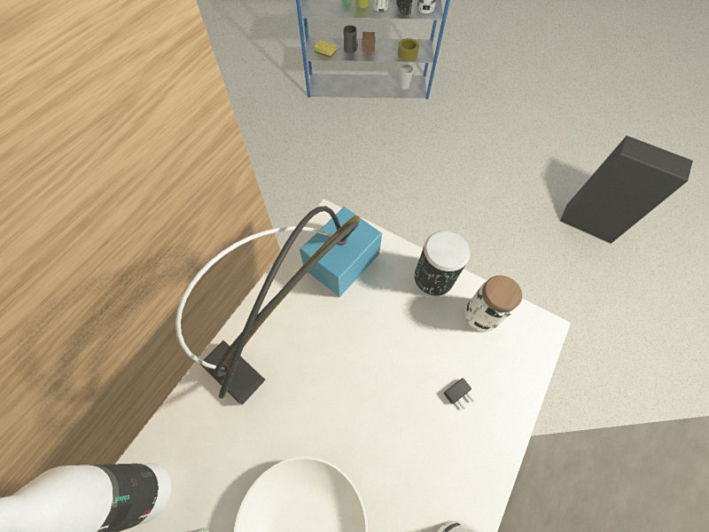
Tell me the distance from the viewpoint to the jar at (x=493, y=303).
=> 22.1 inches.
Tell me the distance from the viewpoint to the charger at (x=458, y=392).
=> 23.4 inches.
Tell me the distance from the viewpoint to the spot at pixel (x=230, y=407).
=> 23.4 inches.
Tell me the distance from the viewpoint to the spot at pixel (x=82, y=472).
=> 15.3 inches.
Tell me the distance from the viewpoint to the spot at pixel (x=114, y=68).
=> 19.3 inches.
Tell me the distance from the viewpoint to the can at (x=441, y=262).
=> 23.2 inches.
